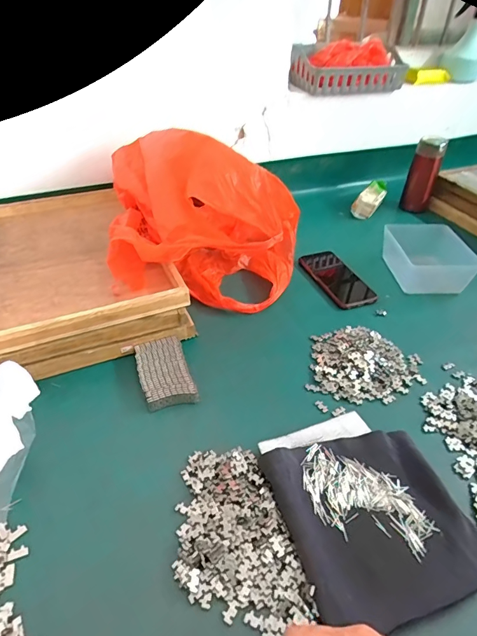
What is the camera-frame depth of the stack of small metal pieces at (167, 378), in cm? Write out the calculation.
Edge pixels: (153, 340), (173, 406)
Actual size across the view ≈ 9.3 cm
Apparent size = sqrt((173 - 153)^2 + (406 - 340)^2) = 69 px
Focal length ≈ 410 px
Depth = focal length * actual size / apparent size = 410 * 9.3 / 69 = 55.3 cm
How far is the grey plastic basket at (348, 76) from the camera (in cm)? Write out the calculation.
Edge pixels: (289, 69), (408, 69)
Actual size across the view ≈ 27.9 cm
Apparent size = 408 - 289 = 119 px
Depth = focal length * actual size / apparent size = 410 * 27.9 / 119 = 96.1 cm
